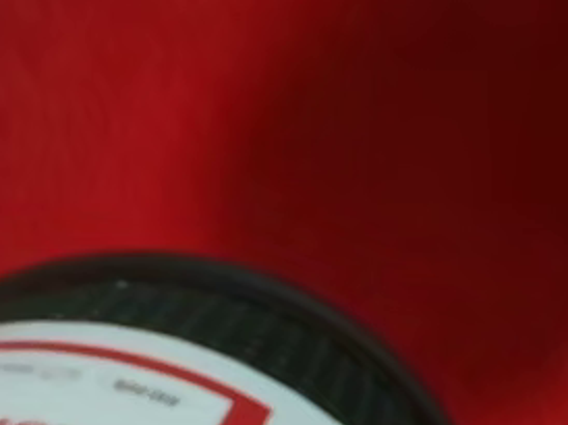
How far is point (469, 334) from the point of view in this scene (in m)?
0.23

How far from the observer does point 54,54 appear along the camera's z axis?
0.25 metres

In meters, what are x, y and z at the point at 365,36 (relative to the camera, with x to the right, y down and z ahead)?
(0.015, -0.033, 0.236)

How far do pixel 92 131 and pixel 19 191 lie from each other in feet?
0.06

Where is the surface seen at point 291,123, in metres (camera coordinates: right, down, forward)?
(0.001, -0.017, 0.240)

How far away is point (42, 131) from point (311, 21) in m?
0.06

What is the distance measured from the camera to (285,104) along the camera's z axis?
0.24 meters

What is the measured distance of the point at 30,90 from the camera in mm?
250

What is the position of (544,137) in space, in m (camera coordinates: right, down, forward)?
(0.048, -0.014, 0.230)

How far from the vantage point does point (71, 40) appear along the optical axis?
247mm

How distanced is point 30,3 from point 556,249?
0.11 meters

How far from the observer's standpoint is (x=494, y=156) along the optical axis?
0.762 ft

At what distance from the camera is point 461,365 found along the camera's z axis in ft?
0.77

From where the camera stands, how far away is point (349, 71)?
237mm

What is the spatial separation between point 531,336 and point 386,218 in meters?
0.04

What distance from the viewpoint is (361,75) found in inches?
9.31
